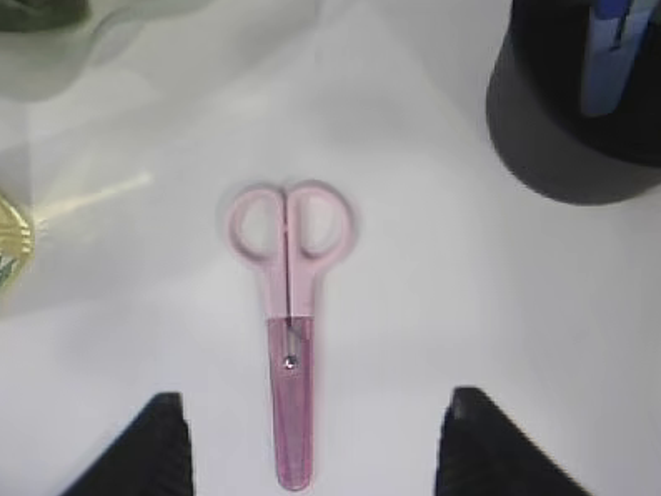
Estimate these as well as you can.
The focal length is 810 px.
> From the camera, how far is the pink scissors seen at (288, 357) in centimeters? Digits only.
33.1
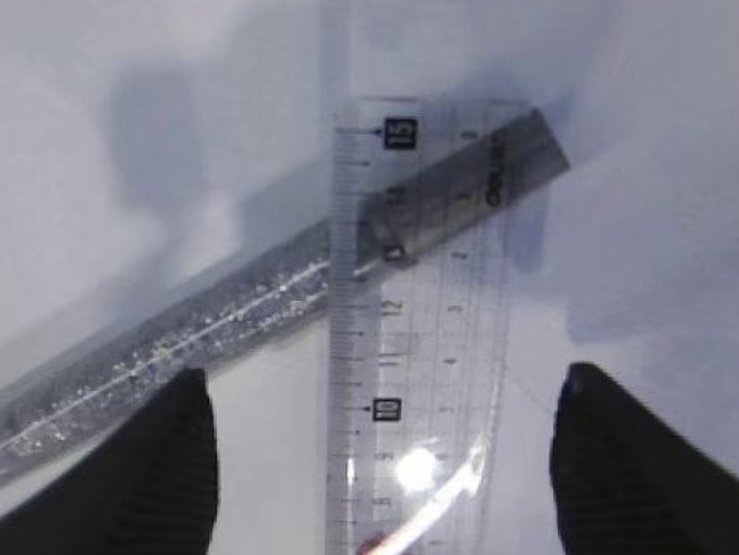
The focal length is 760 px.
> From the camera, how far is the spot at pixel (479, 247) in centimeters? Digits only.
13.6
